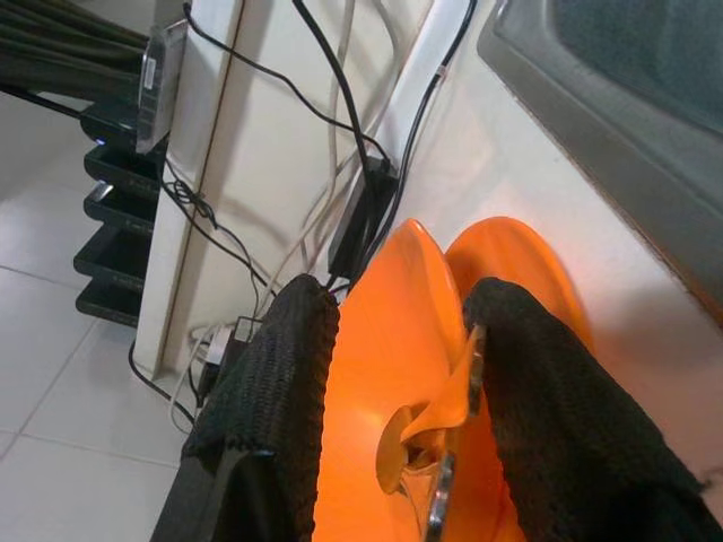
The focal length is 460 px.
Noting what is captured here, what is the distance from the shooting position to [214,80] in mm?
435

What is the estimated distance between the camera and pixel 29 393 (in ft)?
2.131

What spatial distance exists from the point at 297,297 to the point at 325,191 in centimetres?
44.5

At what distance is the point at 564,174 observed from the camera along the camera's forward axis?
20.6 centimetres

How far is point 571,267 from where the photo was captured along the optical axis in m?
0.182

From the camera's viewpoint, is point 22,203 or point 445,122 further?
point 22,203

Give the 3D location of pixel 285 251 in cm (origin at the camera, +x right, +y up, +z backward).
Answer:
(-10.5, 3.2, -59.3)

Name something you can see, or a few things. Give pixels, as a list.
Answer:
- spoon [442,497]

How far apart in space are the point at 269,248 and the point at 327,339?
522mm

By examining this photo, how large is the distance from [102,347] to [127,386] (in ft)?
0.282

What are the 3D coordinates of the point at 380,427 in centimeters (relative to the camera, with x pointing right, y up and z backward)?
(0.8, -8.5, -25.6)

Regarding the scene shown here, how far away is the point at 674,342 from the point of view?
5.11 inches

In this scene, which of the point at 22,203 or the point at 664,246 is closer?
the point at 664,246

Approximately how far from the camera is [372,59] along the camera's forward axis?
1.465ft

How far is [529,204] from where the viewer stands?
0.746 feet

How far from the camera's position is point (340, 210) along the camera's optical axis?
1.763ft

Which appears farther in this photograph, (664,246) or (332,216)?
(332,216)
